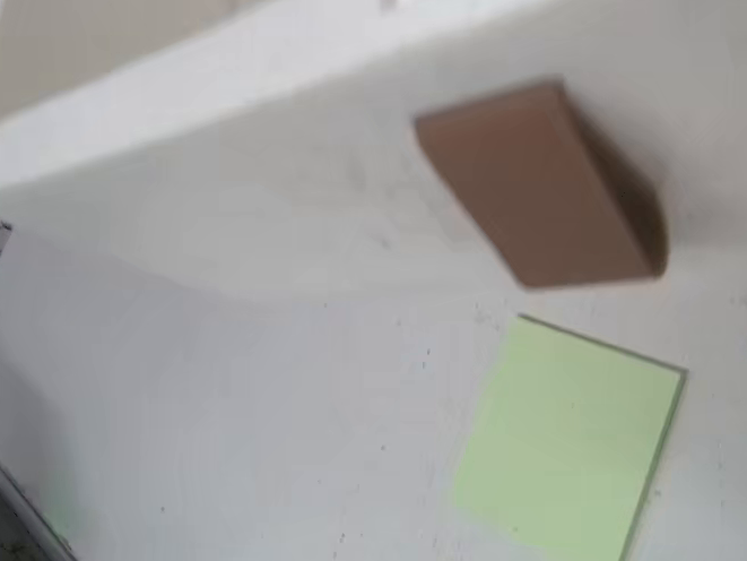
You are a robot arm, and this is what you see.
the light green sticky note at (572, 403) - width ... 0.068m.
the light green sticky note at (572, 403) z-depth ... 0.285m.
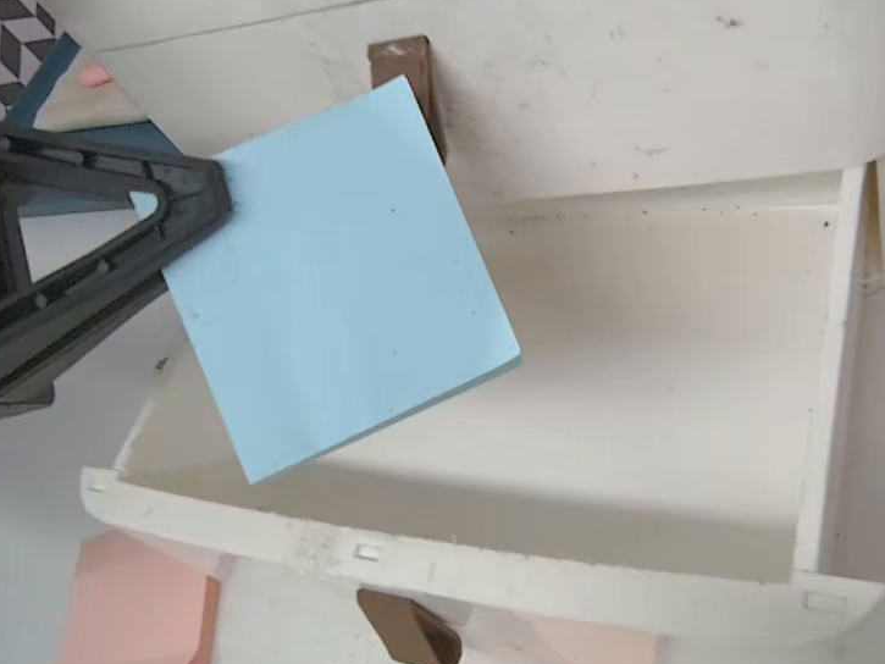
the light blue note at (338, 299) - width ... 0.080m.
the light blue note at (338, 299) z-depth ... 0.214m.
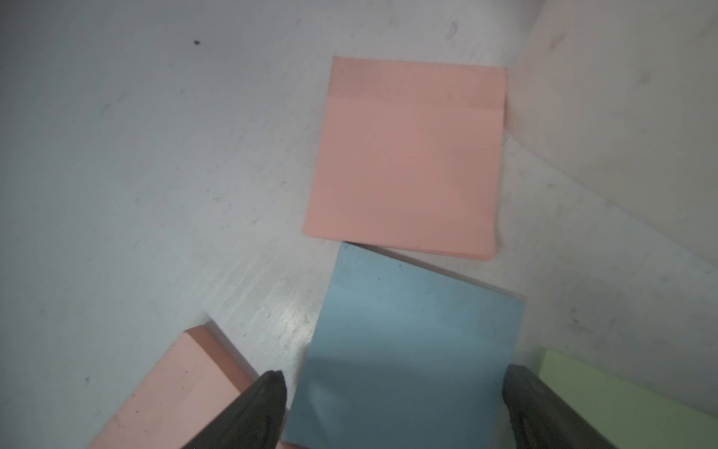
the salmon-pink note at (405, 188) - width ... 0.079m.
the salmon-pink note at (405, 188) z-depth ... 0.110m.
